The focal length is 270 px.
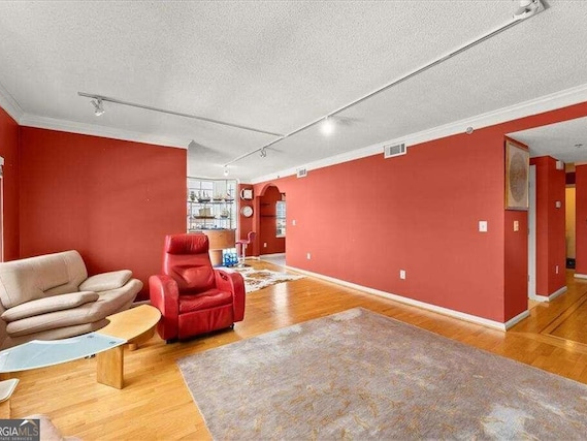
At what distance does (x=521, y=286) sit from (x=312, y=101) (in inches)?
138

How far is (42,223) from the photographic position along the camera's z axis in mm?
3619

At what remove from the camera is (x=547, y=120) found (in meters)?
2.77

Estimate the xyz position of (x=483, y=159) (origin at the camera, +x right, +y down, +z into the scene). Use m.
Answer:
(2.35, -0.75, 3.27)

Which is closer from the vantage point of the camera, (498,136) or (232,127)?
(498,136)

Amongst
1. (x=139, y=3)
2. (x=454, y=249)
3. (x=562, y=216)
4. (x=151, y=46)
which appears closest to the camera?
(x=139, y=3)

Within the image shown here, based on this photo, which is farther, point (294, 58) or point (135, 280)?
point (135, 280)

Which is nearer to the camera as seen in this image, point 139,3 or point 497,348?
point 139,3

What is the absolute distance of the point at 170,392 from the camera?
2.12 m

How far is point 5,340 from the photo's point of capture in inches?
96.3

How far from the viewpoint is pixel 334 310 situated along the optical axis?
3.90 m

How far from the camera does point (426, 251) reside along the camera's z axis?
3918 millimetres

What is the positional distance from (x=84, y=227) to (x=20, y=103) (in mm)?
1567

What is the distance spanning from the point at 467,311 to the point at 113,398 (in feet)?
12.6

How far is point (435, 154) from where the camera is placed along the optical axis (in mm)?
3759

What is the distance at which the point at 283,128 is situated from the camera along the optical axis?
12.8 feet

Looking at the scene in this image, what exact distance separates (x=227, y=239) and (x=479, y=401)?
18.5ft

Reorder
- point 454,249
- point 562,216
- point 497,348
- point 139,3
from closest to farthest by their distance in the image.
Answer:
point 139,3, point 497,348, point 454,249, point 562,216

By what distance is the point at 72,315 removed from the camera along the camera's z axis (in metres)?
2.59

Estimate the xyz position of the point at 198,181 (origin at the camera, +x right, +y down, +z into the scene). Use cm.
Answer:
(-285, -119, 838)

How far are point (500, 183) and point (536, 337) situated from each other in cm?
176

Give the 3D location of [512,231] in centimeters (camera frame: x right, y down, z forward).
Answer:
(269, 14, 324)

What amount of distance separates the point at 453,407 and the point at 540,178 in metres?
4.09
